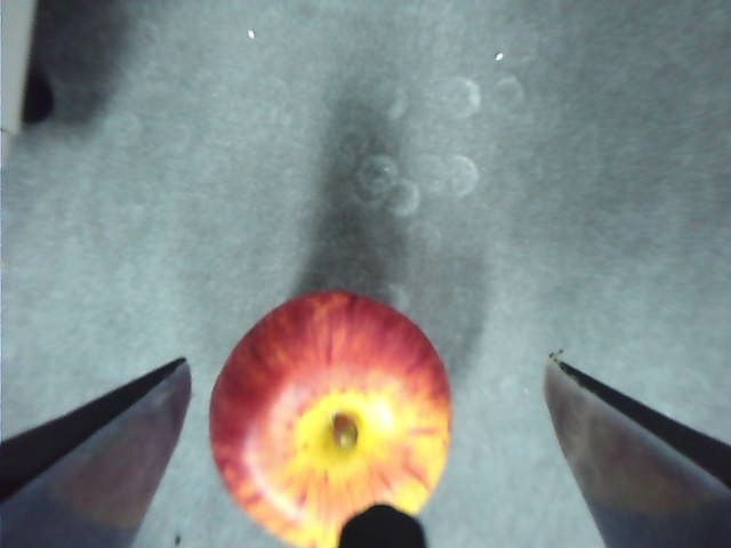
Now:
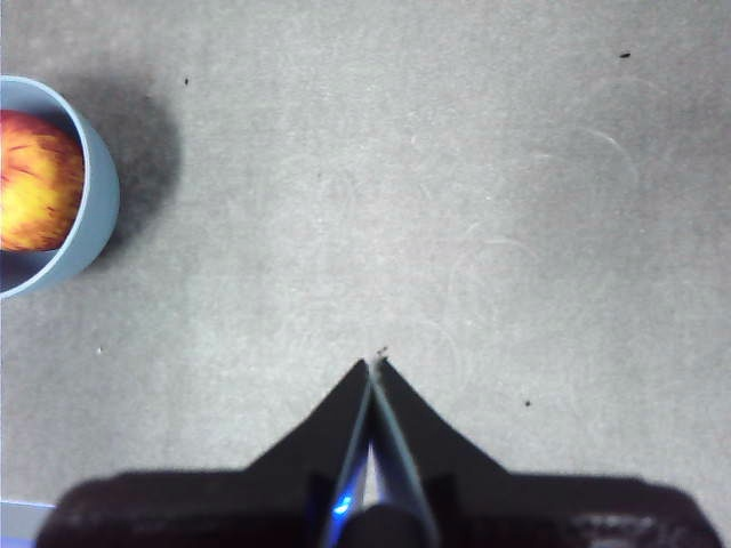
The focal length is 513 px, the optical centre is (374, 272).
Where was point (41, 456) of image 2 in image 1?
out of view
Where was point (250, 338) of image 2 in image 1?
out of view
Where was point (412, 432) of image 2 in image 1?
on the gripper
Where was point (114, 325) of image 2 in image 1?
out of view
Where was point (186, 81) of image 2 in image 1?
[180, 535]
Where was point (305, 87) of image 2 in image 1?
out of view
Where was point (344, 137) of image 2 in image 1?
out of view
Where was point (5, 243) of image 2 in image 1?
out of view
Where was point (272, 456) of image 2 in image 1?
on the gripper
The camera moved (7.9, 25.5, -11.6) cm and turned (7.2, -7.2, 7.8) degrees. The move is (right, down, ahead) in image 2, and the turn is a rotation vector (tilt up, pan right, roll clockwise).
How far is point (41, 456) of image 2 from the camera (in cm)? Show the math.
Same point in image 1: out of view, so can't triangulate
Estimated depth ~ 30.9 cm
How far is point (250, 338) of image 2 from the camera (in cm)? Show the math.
Same point in image 1: out of view, so can't triangulate
Estimated depth ~ 29.2 cm
